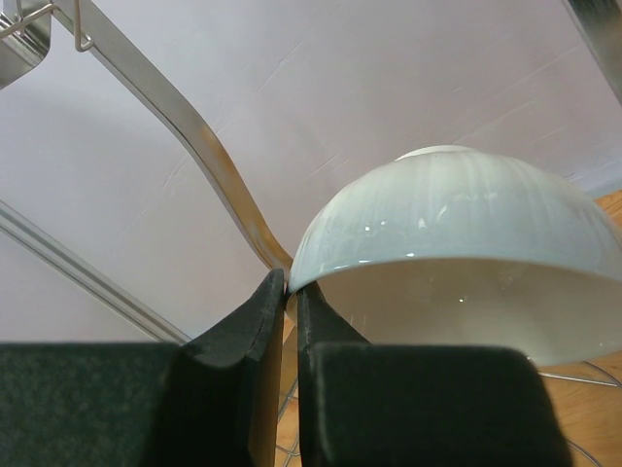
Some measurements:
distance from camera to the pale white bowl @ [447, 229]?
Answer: About 9.2 centimeters.
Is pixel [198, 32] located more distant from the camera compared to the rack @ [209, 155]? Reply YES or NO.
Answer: YES.
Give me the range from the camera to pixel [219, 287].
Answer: About 60.1 centimeters.
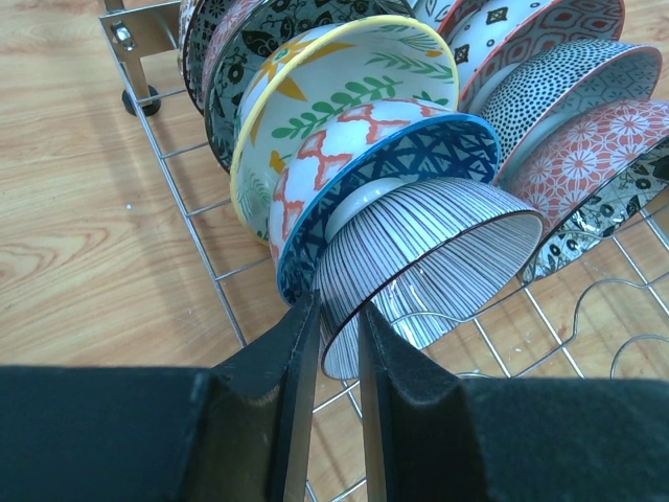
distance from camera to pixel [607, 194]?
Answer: About 25.9 centimeters.
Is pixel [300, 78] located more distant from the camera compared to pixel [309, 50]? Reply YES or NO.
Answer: YES.
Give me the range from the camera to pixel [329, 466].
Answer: About 22.5 centimeters.
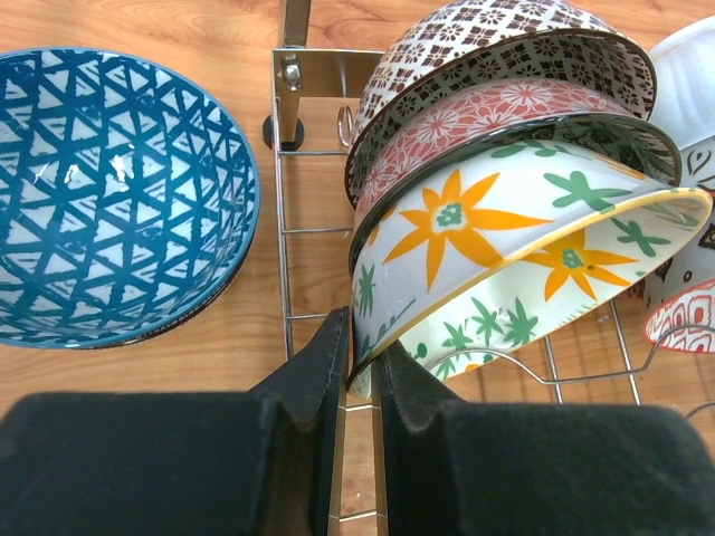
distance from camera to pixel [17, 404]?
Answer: About 3.4 centimeters.
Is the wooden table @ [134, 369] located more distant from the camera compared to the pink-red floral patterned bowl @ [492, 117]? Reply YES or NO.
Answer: YES.
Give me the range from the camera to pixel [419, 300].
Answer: About 10.0 centimeters.
